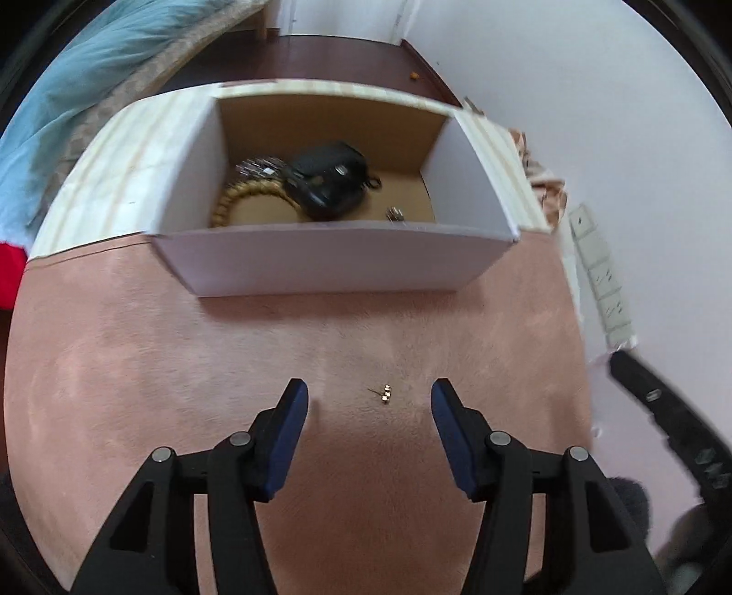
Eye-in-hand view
Does point (x=578, y=439) appear deeper in the image than point (x=183, y=241)?
yes
Could you check which is nearer to the camera, point (x=311, y=425) or point (x=328, y=292)?
point (x=311, y=425)
Give the depth of point (x=361, y=235) relative to the camera. In centimetres, please. Number only.
11.5
How far is point (x=244, y=189) from me, looking through this camera, in centimetres? Number only.
17.8
Tell me if point (x=476, y=305) is nearer to the camera than 30 centimetres.
yes
